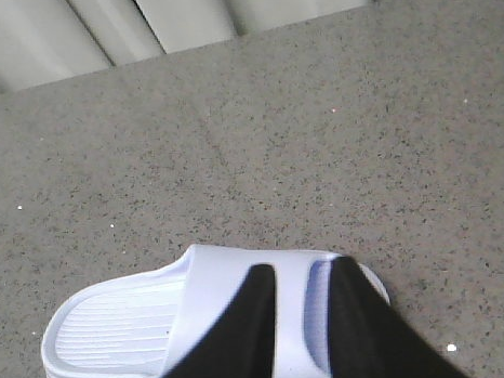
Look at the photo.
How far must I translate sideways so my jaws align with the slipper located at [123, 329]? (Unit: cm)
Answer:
left by 11.8cm
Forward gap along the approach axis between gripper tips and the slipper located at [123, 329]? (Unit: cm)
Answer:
19.8cm
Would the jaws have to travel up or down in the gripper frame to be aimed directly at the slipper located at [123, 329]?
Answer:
down
